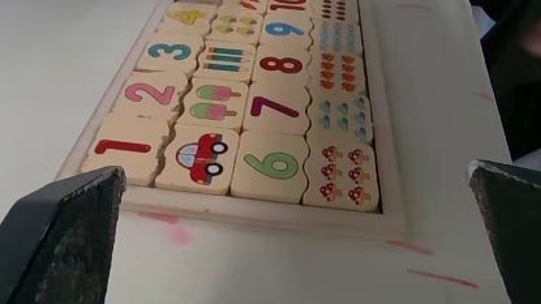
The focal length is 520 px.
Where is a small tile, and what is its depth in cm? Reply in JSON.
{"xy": [269, 172], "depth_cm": 20.0}
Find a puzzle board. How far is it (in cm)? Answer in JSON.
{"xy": [243, 114], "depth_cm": 22.9}
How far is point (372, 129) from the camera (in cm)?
22.7
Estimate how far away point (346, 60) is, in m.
0.27
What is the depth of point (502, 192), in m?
0.09
